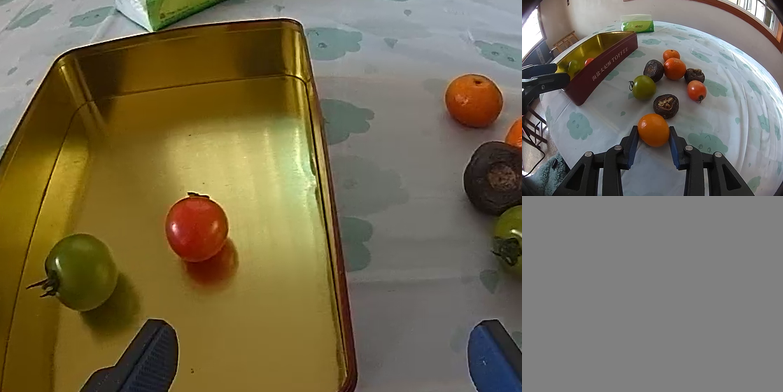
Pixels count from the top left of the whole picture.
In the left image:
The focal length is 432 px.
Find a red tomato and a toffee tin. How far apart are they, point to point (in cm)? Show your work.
Red tomato: pixel (196, 227), depth ≈ 19.4 cm
Toffee tin: pixel (319, 168), depth ≈ 19.1 cm
Difference across the image ≈ 6.3 cm
Depth difference = 19.4 - 19.1 = 0.3 cm
Total distance = √(difference across the image² + depth difference²) = √(6.3² + 0.3²) = 6.3 cm
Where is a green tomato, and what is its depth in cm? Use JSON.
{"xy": [81, 271], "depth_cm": 17.3}
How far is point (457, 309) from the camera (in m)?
0.20
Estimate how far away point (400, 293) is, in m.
0.20
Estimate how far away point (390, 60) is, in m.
0.32
